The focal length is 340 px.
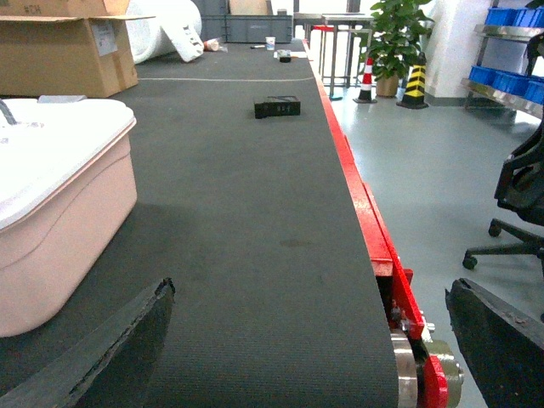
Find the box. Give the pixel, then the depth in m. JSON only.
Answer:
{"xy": [59, 222], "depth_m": 0.334}

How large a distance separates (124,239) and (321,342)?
0.307 metres

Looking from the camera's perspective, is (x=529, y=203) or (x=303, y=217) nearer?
(x=303, y=217)

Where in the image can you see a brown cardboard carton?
(59, 51)

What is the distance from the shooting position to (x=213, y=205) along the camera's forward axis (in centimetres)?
55.7

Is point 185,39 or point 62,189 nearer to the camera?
point 62,189

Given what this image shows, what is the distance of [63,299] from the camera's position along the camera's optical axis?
0.351m

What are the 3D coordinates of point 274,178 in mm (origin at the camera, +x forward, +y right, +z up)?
(644, -5, 61)

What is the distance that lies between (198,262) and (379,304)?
0.225 m

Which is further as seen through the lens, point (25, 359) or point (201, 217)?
point (201, 217)

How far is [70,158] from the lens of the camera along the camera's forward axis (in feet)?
1.095

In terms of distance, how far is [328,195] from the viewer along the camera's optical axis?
0.589 meters

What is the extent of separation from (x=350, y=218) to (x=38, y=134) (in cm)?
41.7

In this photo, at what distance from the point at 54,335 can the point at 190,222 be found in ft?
0.735

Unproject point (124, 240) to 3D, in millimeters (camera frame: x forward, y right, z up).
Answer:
(471, -212, -42)

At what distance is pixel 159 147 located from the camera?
31.18 inches

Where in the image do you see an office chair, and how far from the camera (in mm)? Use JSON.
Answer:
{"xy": [524, 195], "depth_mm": 1373}

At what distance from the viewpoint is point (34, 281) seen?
0.311m

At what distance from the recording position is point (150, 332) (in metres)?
0.088

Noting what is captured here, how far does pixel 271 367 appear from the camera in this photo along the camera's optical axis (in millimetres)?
322
